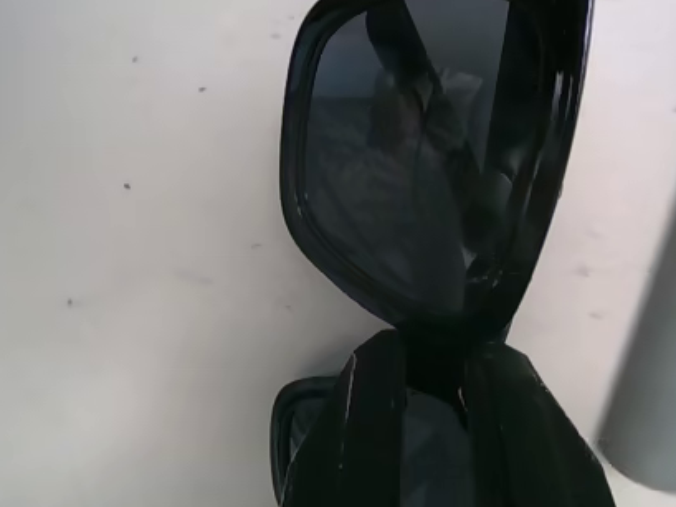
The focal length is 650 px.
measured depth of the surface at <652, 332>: 0.180 m
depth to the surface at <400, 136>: 0.118 m
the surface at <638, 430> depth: 0.178 m
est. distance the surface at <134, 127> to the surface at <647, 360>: 0.150 m
